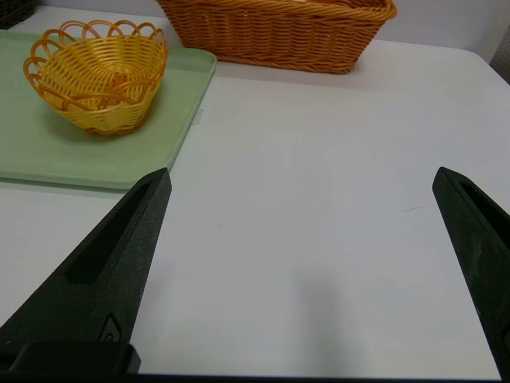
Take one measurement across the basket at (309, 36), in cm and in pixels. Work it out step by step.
Real size ≈ 24.1 cm
Opposite edges: (179, 36), (373, 36)
Size in the image = 373 - 179 = 194 px
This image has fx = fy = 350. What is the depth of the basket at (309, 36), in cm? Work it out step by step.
Distance from the camera = focal length × real size / size in the image = 350 × 24.1 / 194 = 43.5 cm
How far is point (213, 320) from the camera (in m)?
0.19
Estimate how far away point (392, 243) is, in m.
0.25
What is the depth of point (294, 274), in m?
0.22
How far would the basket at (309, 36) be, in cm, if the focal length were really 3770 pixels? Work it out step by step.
Distance from the camera = focal length × real size / size in the image = 3770 × 24.1 / 194 = 468.3 cm
